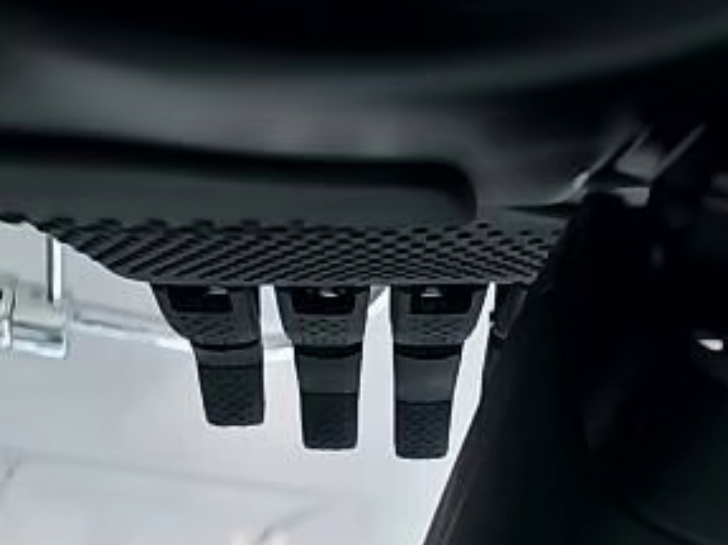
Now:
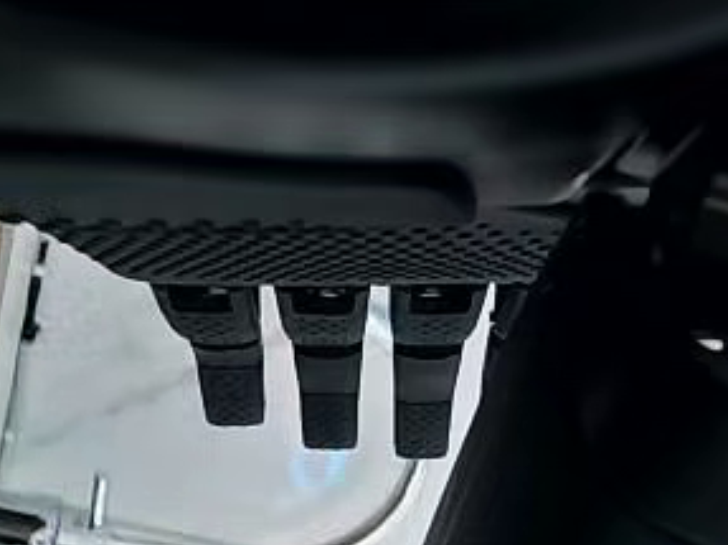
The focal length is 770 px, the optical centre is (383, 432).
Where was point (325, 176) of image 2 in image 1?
on the gripper
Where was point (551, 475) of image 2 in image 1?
on the gripper
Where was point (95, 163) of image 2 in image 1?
on the gripper
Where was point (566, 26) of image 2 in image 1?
on the gripper
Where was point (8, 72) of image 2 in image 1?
on the gripper
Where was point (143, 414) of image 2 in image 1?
hidden
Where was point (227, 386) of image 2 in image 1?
on the gripper
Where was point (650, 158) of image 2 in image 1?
on the gripper
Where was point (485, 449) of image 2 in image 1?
on the gripper
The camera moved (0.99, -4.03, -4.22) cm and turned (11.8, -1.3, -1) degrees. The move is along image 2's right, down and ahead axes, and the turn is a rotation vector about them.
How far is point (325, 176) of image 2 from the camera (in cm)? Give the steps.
Same point in image 1: it moves with the camera, so can't triangulate
Depth ≈ 6.7 cm
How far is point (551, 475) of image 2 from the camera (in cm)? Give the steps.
Same point in image 1: it moves with the camera, so can't triangulate
Depth ≈ 6.3 cm
